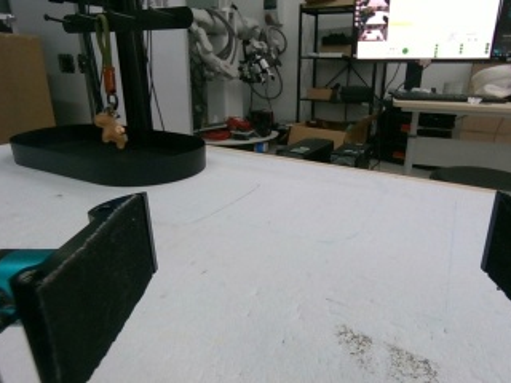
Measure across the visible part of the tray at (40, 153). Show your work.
Physical size ≈ 25.6 cm
Opposite edges: (11, 147), (205, 165)
Size in the image = sqrt((205 - 11)^2 + (165 - 147)^2) = 195 px
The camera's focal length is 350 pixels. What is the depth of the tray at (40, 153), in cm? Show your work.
Depth = focal length * physical size / size in the image = 350 * 25.6 / 195 = 45.9 cm
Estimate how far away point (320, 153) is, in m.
1.829
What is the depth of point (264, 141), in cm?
306.4
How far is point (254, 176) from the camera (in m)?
0.430
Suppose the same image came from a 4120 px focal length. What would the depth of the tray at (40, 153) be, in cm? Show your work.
Depth = focal length * physical size / size in the image = 4120 * 25.6 / 195 = 540.9 cm
